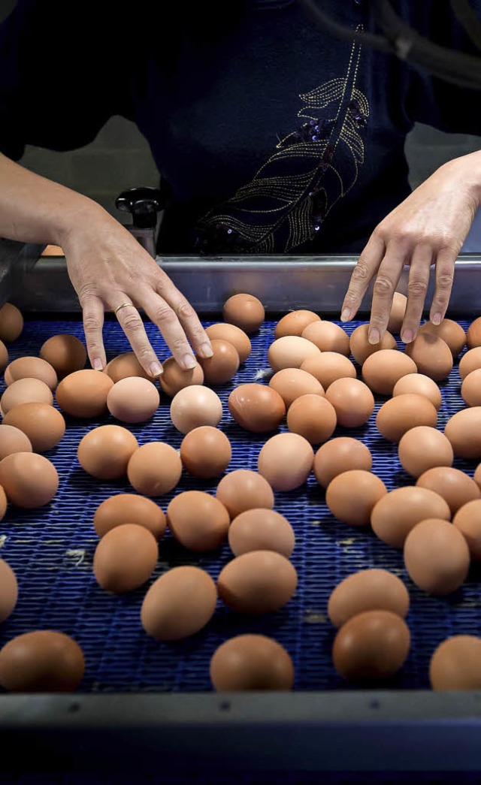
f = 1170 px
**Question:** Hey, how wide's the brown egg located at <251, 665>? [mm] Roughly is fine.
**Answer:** 36

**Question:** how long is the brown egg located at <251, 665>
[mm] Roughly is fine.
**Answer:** 54

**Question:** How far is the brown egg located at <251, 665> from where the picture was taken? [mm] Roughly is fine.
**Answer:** 762

